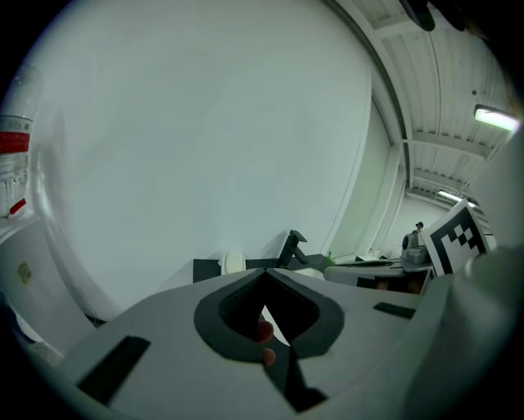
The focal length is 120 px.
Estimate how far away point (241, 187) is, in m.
0.405
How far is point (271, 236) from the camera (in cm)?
53.2
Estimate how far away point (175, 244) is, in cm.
36.1
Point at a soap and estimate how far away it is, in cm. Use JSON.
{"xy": [235, 262], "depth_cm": 39.8}
